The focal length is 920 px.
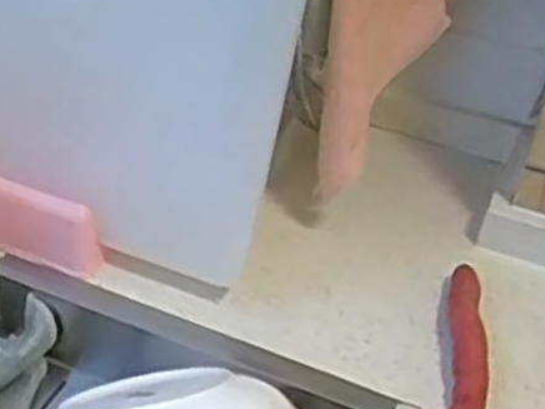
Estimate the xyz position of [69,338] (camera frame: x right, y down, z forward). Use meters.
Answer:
(-0.167, 0.110, 0.744)

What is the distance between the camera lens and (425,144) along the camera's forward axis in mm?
1064

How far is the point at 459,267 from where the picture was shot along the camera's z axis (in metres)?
0.839

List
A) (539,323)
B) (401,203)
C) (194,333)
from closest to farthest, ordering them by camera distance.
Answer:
(194,333), (539,323), (401,203)

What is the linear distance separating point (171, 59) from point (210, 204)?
0.848ft

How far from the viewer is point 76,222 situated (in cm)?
74.1

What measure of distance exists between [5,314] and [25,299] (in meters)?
0.034

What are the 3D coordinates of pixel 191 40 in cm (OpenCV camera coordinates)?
(-10.0, -20.1, 113.2)

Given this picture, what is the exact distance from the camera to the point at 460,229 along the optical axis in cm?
90.6

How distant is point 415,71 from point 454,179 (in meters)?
0.125

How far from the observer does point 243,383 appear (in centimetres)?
61.8

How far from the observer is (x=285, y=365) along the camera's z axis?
704mm

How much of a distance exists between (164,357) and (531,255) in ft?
1.197

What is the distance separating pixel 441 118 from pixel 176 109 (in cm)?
36.8

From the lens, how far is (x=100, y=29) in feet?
3.784

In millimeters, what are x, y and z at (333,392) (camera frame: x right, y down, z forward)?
(44, 140, 695)

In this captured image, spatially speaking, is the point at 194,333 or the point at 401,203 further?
the point at 401,203

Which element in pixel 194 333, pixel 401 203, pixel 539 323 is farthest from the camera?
pixel 401 203

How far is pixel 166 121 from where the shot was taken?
1.266 metres

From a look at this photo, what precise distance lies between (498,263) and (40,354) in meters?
0.423

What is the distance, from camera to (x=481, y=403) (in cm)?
67.3

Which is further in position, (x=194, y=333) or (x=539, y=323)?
(x=539, y=323)
